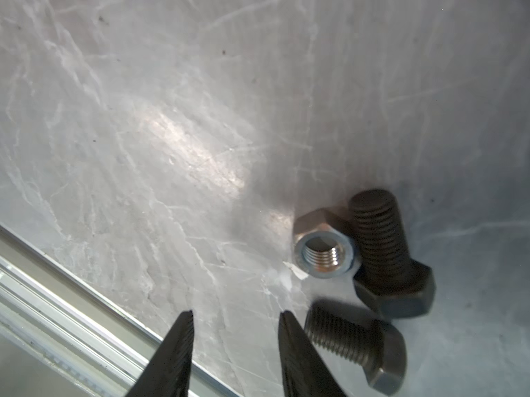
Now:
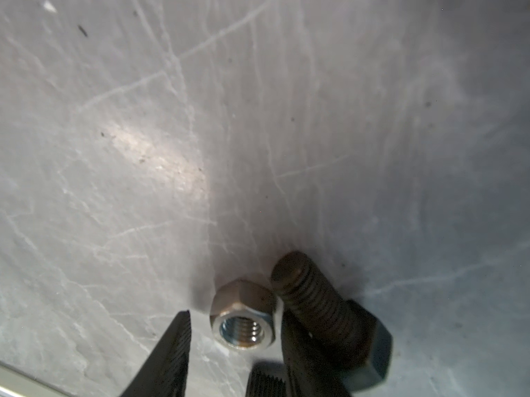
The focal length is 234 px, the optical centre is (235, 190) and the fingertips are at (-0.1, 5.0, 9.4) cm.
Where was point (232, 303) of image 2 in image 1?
[317, 223]
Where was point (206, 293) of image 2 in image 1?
[285, 221]
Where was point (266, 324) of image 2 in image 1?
[348, 246]
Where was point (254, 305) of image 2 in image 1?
[338, 228]
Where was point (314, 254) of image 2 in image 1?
[403, 187]
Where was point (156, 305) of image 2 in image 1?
[232, 232]
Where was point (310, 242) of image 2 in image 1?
[403, 173]
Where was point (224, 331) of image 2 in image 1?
[302, 255]
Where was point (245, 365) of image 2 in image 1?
[304, 303]
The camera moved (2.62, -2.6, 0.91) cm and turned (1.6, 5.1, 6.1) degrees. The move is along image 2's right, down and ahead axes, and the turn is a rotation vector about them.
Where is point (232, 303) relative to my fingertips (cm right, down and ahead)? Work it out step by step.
Same point in image 1: (317, 223)
Lens distortion: small
Corrected for the turn = (317, 223) rotated by (-1.6, -5.1, -6.1) degrees = (298, 221)
Parallax in y = 221 - 303 = -82 px
Pixels from centre = 221 - 190 = 31 px
Depth = (focal length * move down - pixels from centre * move ahead) / parallax = (234 * (-2.6) - 31 * 0.91) / (-82) = (-608.4 - 28.21) / (-82) = -636.61 / (-82) = 7.8 cm
Right of the camera ≈ -0.1 cm
Down from the camera ≈ 3.5 cm
Offset = (right, down, depth) - fingertips = (-0.1, 3.5, 7.8) - (-0.1, 5.0, 9.4) = (0.0, -1.5, -1.6) cm
Would the fingertips close on that exact spot? no
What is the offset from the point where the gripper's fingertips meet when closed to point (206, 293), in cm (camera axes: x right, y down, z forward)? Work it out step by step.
Same point in image 1: (285, 221)
Lens distortion: small
Corrected for the turn = (285, 221) rotated by (-1.6, -5.1, -6.1) degrees = (267, 223)
Parallax in y = 223 - 293 = -70 px
Pixels from centre = 223 - 190 = 33 px
Depth = (focal length * move down - pixels from centre * move ahead) / parallax = (234 * (-2.6) - 33 * 0.91) / (-70) = (-608.4 - 30.03) / (-70) = -638.43 / (-70) = 9.1 cm
Right of the camera ≈ -1.2 cm
Down from the camera ≈ 3.7 cm
Offset = (right, down, depth) - fingertips = (-1.2, 3.7, 9.1) - (-0.1, 5.0, 9.4) = (-1.1, -1.3, -0.3) cm
Would the fingertips close on that exact spot? maybe
